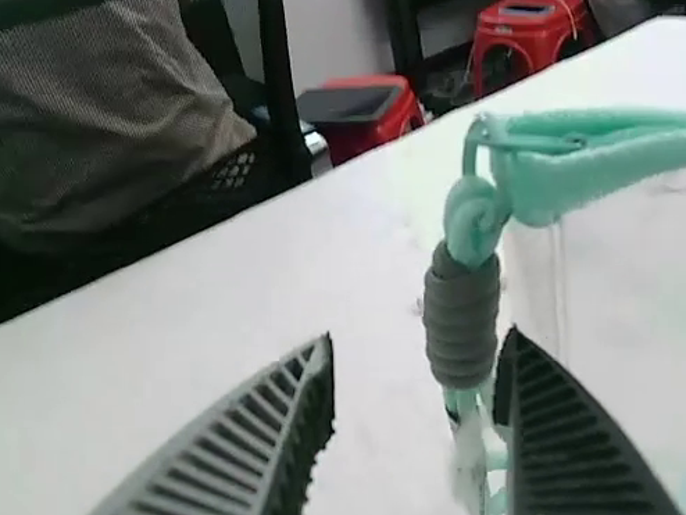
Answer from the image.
If you measured straight from the spot at pixel (440, 40) to the spot at pixel (408, 215) with a ruler, what would you get? I need it in millimetres. 2000
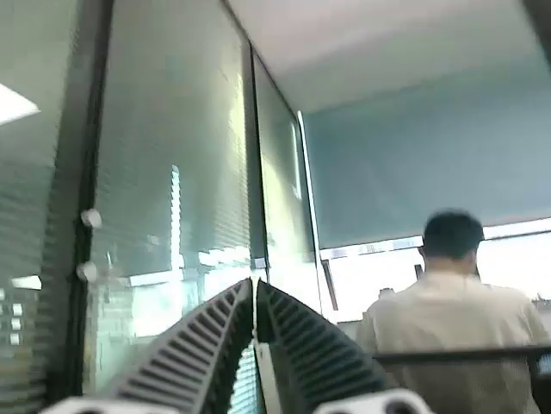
If you measured straight from the spot at pixel (403, 63) to the spot at pixel (393, 149) with a ruler, what would you get? I need it in millimetres. 475
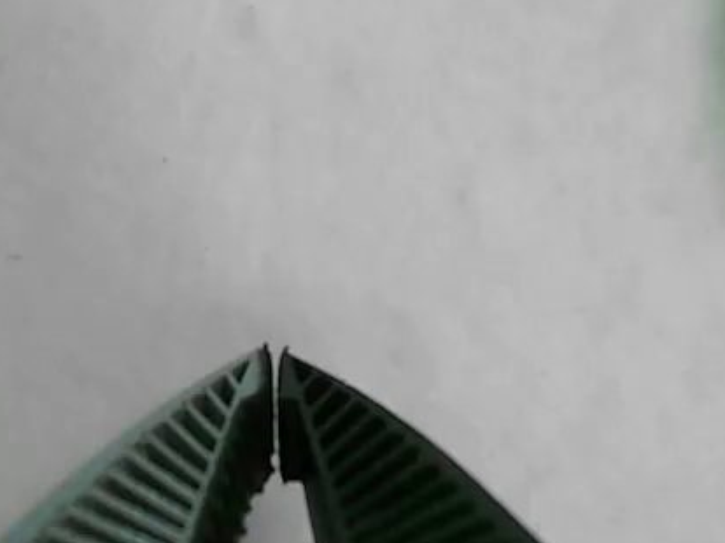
If you measured straight from the spot at pixel (687, 221) to the spot at pixel (421, 35) with a ruler, what would you get? I need it in millimetres. 67
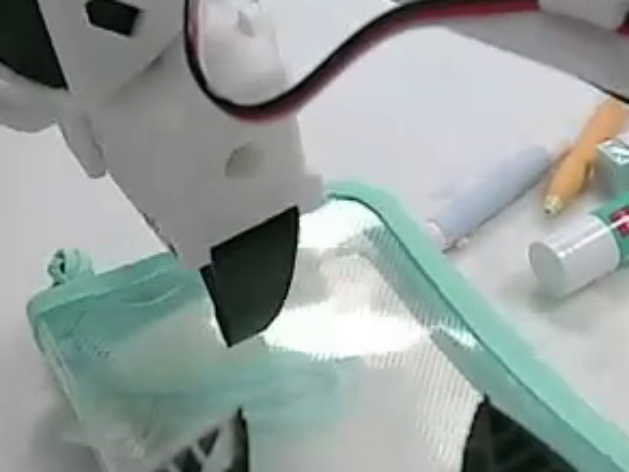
If you measured straight from the spot at pixel (530, 162) to the spot at pixel (108, 386) with a ruler, what would you get? I need it in millimetres. 175
